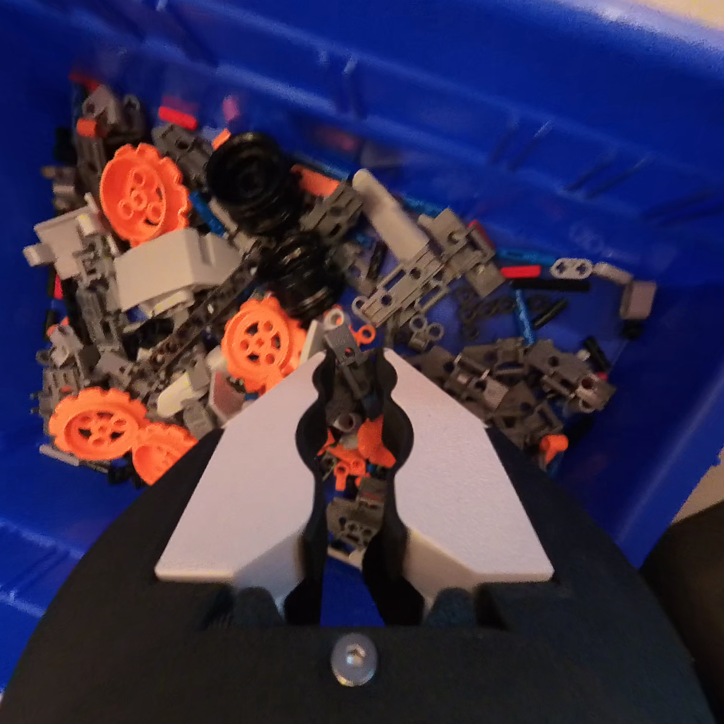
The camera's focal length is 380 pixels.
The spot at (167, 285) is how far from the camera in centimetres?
16.0 centimetres
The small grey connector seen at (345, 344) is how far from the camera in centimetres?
14.5 centimetres
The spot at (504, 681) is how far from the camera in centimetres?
4.4 centimetres
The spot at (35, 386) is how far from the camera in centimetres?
19.6 centimetres
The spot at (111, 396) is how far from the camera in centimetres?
17.7 centimetres
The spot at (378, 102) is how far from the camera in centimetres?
10.7 centimetres
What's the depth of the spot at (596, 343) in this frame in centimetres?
16.5 centimetres
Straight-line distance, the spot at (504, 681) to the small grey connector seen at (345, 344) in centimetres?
11.3 centimetres
